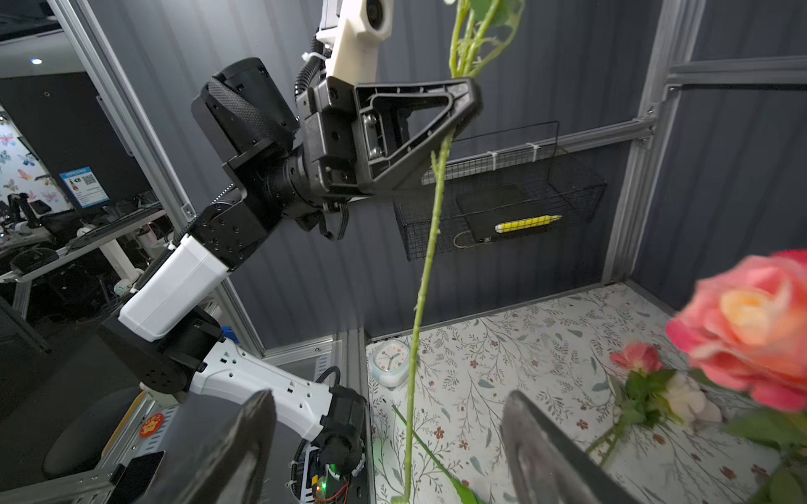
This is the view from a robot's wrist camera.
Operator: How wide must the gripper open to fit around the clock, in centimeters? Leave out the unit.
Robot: 9.2
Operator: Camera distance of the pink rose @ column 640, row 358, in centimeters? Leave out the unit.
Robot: 52.6
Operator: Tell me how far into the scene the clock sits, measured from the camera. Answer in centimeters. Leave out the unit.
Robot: 65.4
